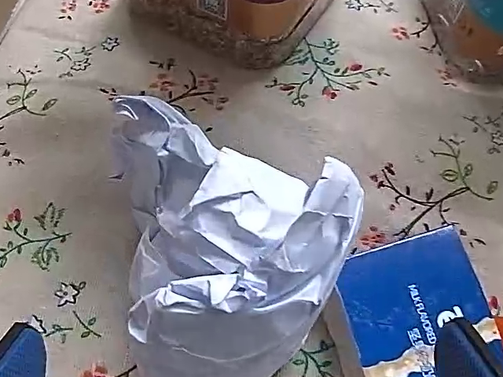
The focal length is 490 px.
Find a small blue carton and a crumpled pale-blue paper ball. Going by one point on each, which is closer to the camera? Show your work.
Small blue carton: pixel (408, 365), depth: about 14.8 cm
Crumpled pale-blue paper ball: pixel (235, 271), depth: about 11.4 cm
Compare the depths: 11.4 < 14.8
Closer to the camera: crumpled pale-blue paper ball
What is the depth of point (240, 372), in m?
0.130
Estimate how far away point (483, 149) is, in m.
0.205
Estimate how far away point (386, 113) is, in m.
0.209
